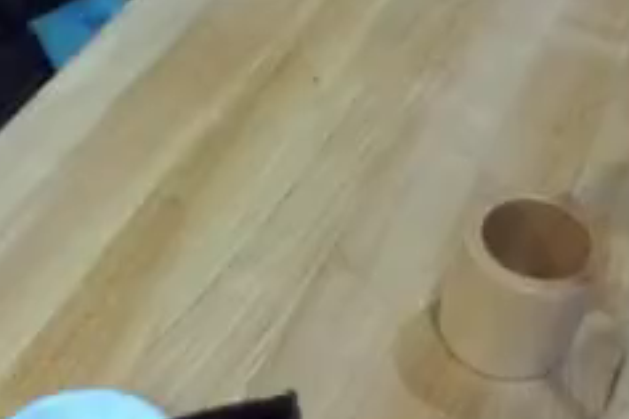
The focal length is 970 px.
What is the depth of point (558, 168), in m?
0.491
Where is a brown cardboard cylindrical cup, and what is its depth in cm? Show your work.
Position in the image: (516, 285)
Edges: (478, 372), (558, 204)
Size in pixels = √((558 − 478)² + (372 − 204)²) = 186 px
True size ≈ 7.6 cm
Depth = focal length × true size ÷ size in pixels = 970 × 7.6 ÷ 186 = 39.6 cm
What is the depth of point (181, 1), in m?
0.556
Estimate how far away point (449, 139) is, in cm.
49.9
